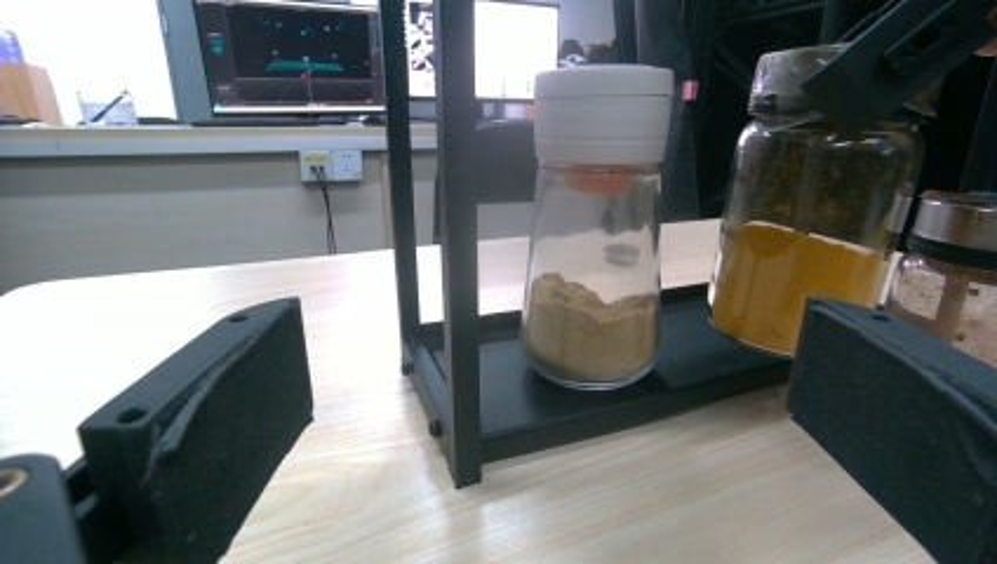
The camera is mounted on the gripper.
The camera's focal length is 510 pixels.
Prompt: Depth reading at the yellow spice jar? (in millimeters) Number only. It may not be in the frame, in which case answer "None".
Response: 220

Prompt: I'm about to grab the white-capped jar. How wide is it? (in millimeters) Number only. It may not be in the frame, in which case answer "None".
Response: 66

